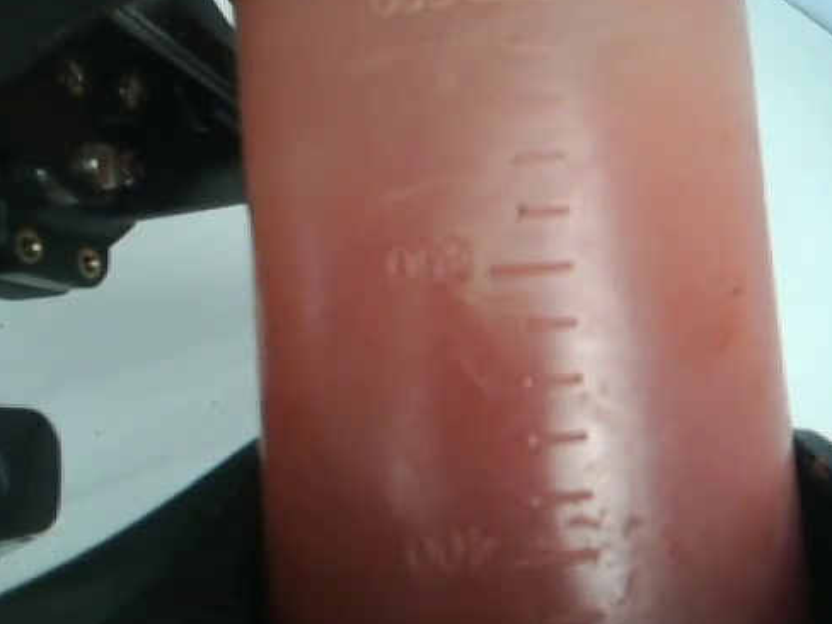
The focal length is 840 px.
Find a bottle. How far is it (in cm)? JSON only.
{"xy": [534, 541], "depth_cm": 7.7}
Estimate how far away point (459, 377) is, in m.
0.079
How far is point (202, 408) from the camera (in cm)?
33.3
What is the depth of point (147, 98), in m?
0.137
